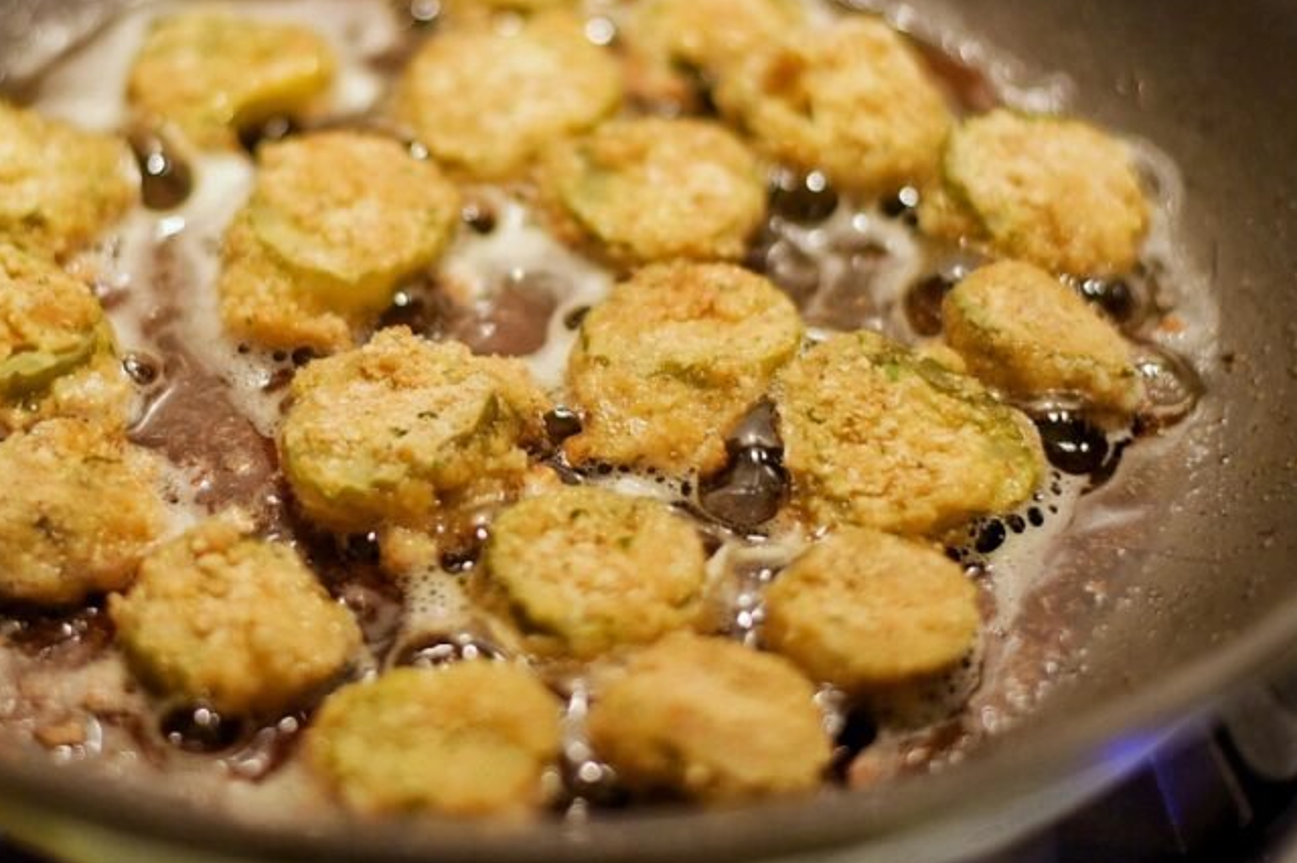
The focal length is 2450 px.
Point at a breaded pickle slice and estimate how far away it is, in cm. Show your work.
Location: (898, 440)
Opposite edges: (777, 402), (1038, 481)
Size in pixels = sqrt((1038 - 777)**2 + (481 - 402)**2) = 273 px
True size ~ 4.2 cm
Depth = focal length * true size / size in pixels = 2450 * 4.2 / 273 = 37.7 cm
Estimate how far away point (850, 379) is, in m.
0.385
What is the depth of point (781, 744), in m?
0.325
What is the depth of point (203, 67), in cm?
43.6
